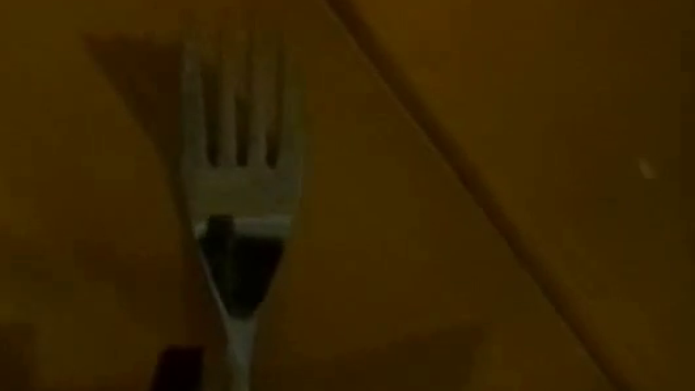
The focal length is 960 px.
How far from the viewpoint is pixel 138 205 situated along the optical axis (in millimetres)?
185

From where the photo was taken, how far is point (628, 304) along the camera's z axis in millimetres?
204

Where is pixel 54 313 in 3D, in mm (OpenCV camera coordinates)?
(-61, 25, 196)

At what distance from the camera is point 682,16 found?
17.6 centimetres

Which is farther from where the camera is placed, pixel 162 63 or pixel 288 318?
pixel 288 318

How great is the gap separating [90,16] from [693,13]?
106 mm

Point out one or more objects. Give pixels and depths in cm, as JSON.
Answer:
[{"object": "fork", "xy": [240, 268], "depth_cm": 18.6}]

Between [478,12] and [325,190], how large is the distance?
0.04 metres

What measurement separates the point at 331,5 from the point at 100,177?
0.06m

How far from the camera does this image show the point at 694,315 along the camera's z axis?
0.21m

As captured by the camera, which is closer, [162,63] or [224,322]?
[162,63]

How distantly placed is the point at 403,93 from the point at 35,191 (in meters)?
0.07

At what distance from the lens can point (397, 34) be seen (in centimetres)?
17.4

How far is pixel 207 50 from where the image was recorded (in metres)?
0.17

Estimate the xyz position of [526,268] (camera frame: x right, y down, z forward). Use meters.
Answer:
(0.036, 0.015, 0.199)

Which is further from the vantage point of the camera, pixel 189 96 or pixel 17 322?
pixel 17 322

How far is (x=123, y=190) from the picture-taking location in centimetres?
18.4

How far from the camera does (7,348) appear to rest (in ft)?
0.65
